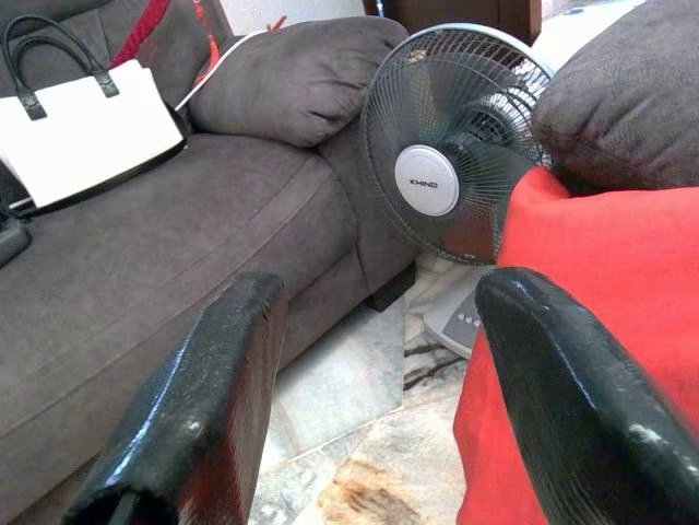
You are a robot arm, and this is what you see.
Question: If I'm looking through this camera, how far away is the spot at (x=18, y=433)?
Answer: Around 52.8 centimetres

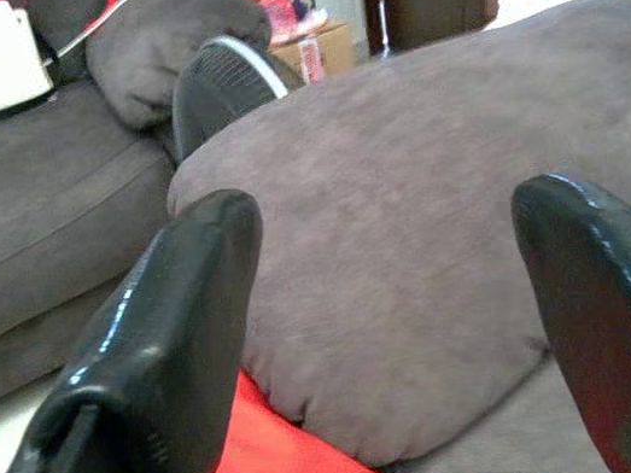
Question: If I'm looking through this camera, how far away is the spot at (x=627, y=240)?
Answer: Around 6.6 centimetres

